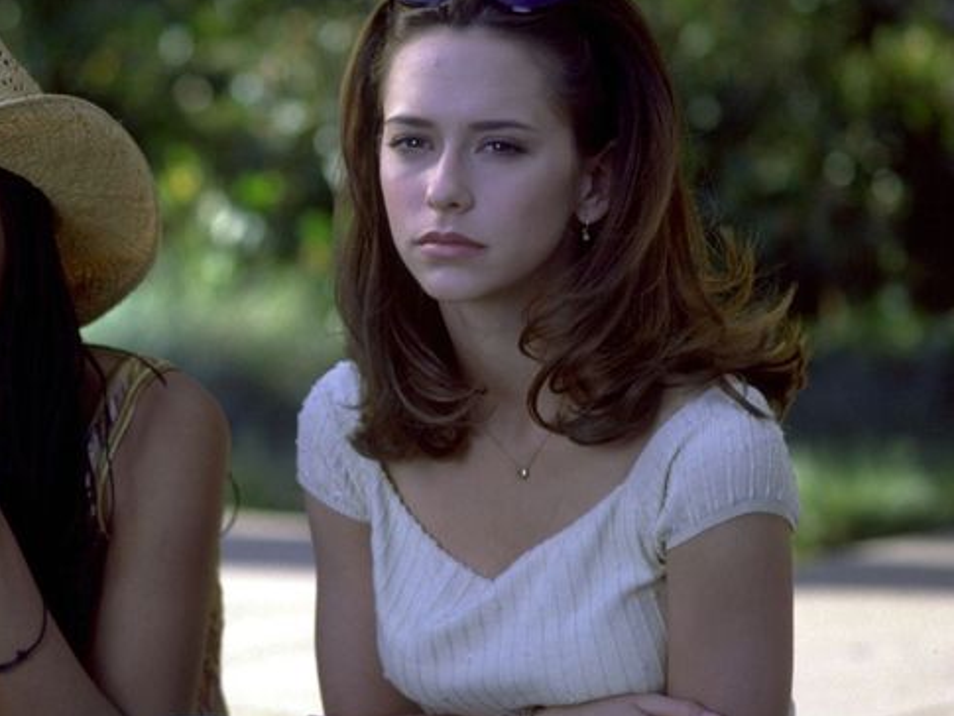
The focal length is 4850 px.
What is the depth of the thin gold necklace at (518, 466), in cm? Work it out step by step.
Opposite edges: (480, 435), (547, 435)
Physical size ≈ 8.2 cm
Size in pixels = 547 - 480 = 67 px
Distance from the camera = focal length × physical size / size in pixels = 4850 × 8.2 / 67 = 593.6 cm
